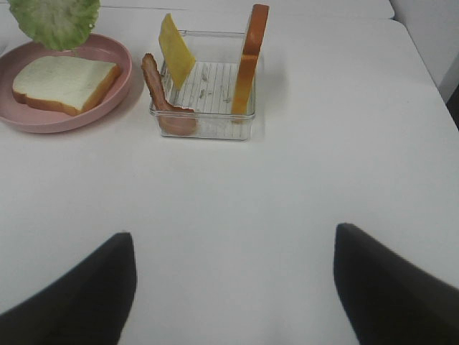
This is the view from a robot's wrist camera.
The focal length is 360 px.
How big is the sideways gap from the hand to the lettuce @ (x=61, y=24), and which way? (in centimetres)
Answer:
left: 20.3
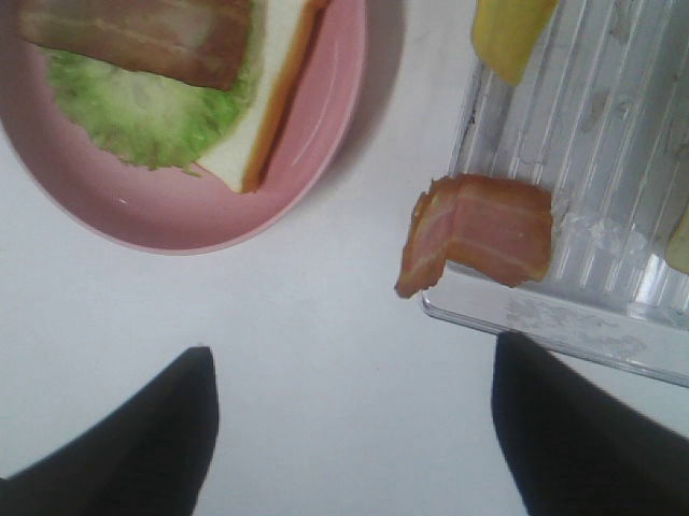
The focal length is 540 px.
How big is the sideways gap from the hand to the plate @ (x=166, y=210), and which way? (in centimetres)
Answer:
left: 9.4
